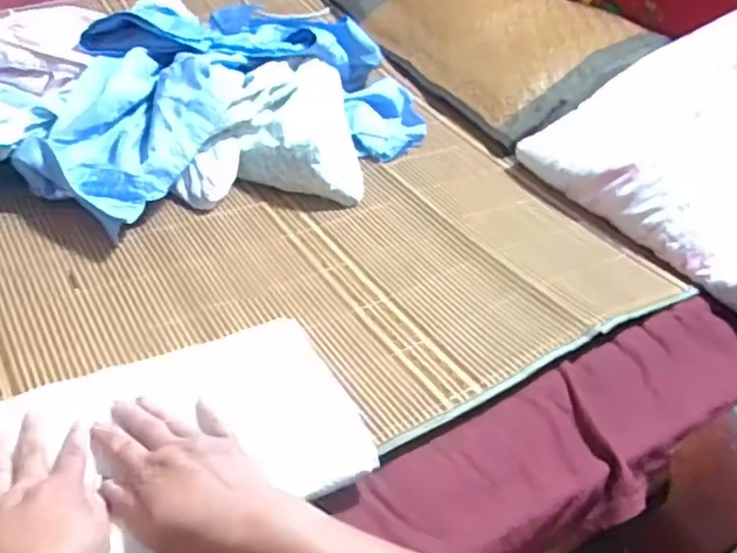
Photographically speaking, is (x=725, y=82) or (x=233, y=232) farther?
(x=725, y=82)

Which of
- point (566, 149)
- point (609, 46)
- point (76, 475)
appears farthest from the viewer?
point (609, 46)

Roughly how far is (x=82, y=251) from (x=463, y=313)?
401 millimetres

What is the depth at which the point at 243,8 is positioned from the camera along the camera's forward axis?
39.54 inches

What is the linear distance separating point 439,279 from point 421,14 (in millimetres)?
602

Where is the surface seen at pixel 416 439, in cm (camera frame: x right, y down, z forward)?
(4.0, 13.6, 54.6)

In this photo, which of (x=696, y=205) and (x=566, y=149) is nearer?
(x=696, y=205)

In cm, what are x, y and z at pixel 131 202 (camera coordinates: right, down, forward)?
(-25.8, -8.0, 70.3)

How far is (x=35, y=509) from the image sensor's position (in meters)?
0.402

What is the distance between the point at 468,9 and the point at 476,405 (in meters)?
0.759

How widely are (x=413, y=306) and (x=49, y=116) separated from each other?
47.1 cm

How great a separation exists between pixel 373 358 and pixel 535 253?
268 millimetres

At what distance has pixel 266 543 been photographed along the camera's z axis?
0.393m

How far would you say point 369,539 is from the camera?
403 mm

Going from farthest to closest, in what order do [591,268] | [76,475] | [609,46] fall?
[609,46], [591,268], [76,475]

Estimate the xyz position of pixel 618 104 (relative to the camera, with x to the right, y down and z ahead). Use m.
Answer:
(0.325, -0.224, 0.898)

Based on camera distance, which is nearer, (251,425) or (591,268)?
(251,425)

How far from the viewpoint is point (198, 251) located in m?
0.714

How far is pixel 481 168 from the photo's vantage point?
91.5cm

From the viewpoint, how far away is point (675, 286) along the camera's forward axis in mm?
726

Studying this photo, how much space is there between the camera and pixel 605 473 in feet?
1.863

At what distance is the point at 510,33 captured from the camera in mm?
1055

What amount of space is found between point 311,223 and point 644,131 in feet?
1.428
